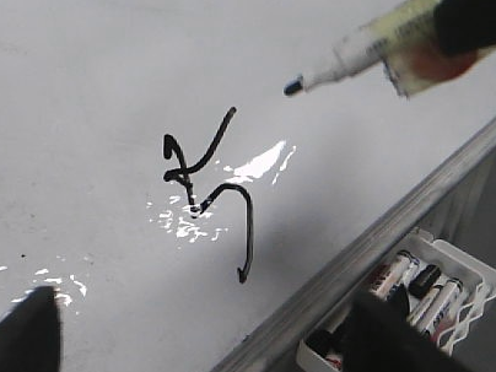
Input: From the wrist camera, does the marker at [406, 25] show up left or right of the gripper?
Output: For the marker at [406, 25], it's right.
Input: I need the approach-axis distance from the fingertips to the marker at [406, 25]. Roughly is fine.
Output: Around 13 centimetres to go.
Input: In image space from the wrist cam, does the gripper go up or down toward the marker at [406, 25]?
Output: Should be up.
